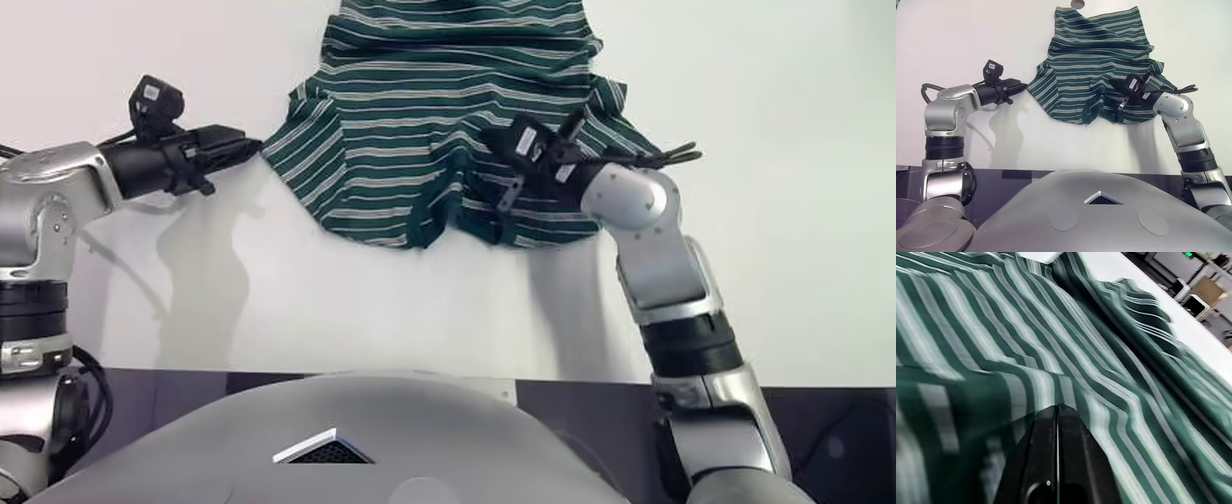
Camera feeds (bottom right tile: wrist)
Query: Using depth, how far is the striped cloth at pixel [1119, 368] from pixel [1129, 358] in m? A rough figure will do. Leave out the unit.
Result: 0.02
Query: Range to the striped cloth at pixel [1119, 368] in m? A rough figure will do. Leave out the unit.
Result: 0.19
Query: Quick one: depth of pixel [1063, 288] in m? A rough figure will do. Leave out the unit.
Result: 0.25
